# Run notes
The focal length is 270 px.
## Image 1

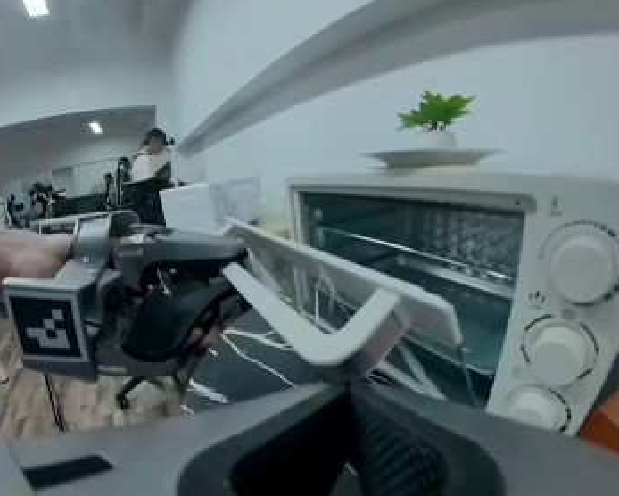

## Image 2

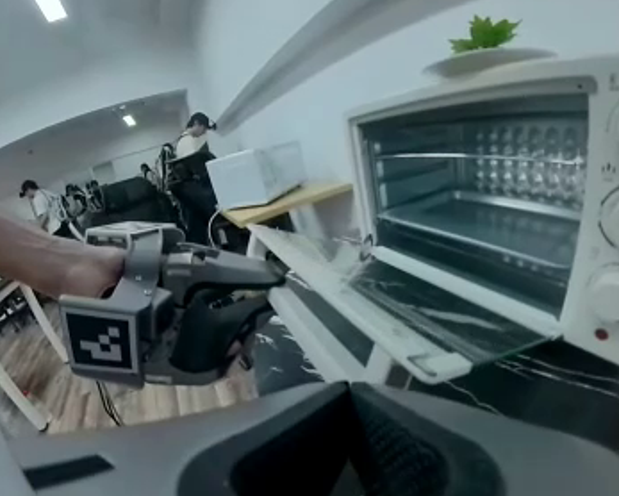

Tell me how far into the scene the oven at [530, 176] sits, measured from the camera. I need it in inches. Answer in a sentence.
It's 14.1 in away.
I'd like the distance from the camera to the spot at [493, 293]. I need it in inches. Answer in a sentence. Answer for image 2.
I'd estimate 10.4 in.
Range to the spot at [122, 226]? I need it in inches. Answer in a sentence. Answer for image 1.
I'd say 8.6 in.
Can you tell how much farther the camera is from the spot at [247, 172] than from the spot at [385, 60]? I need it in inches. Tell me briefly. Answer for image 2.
Something like 13.0 in.
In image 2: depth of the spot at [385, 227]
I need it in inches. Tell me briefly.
About 16.9 in from the camera.
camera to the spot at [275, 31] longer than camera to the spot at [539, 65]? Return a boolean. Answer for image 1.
true
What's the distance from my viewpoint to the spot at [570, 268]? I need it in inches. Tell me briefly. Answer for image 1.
Around 4.2 in.
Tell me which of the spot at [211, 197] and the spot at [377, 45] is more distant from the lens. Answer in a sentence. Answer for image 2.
The spot at [211, 197] sits farther back.
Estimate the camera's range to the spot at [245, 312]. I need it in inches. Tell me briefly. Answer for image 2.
Approximately 10.5 in.
